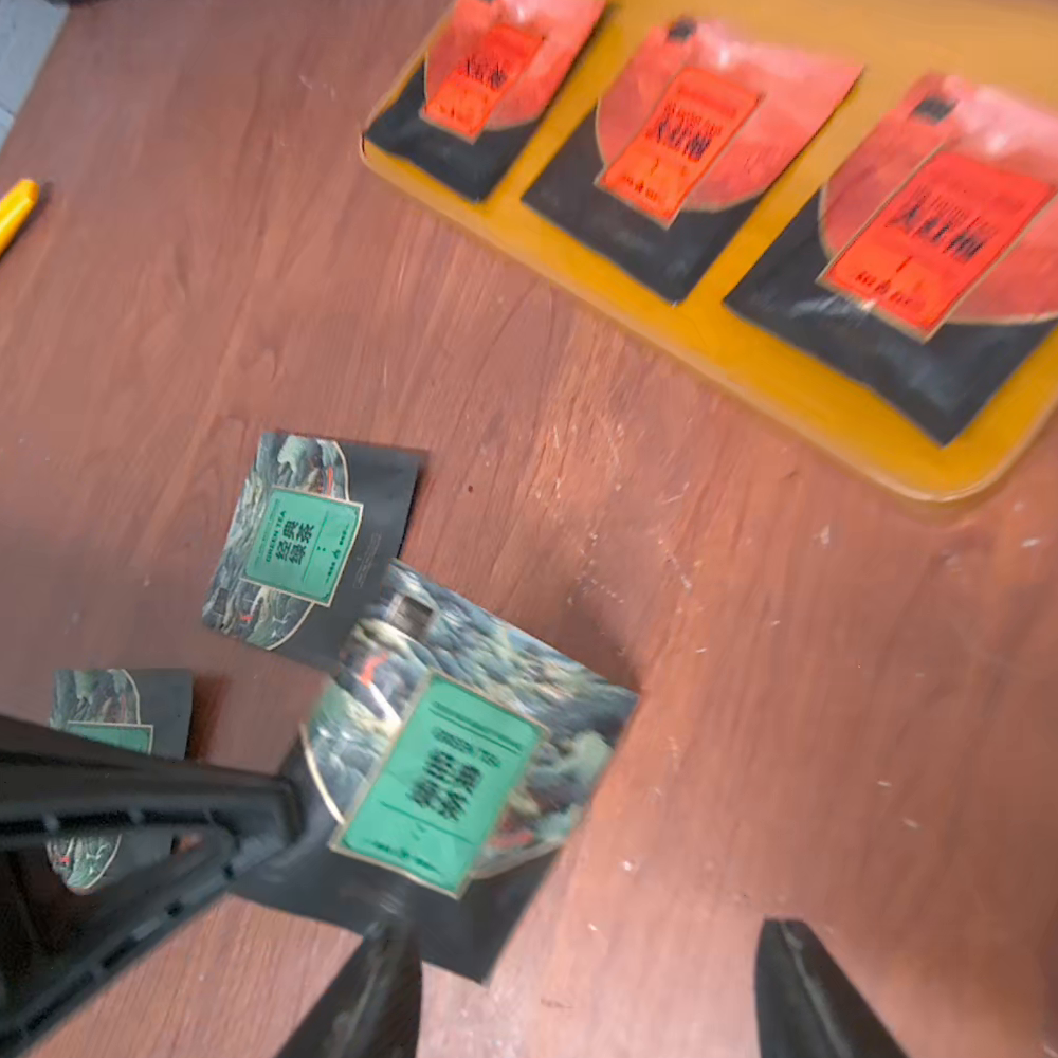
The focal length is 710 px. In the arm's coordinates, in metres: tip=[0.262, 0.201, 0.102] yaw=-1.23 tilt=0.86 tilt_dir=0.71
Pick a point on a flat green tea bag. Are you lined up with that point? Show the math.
Flat green tea bag: pixel (314, 544)
Where the gripper would land if lowered straight down: (743, 896)
Gap right in the image ≈ -0.154 m
Gap up in the image ≈ 0.109 m
Image right, in the arm's axes = (cos(yaw), sin(yaw)) = (cos(-1.23), sin(-1.23)) = (0.334, -0.942)
Image up, in the arm's axes = (-sin(yaw), cos(yaw)) = (0.942, 0.334)
Move = gap right × image right + gap up × image up = -0.154 × (0.334, -0.942) + 0.109 × (0.942, 0.334) = (0.051, 0.181) m
Goal = tip + move = (0.262, 0.201) + (0.051, 0.181) = (0.313, 0.382) m
Distance to move = √(0.051² + 0.181²) = 0.188 m
Lined up (within 0.02 m)? 0.188 ≥ 0.02, so no
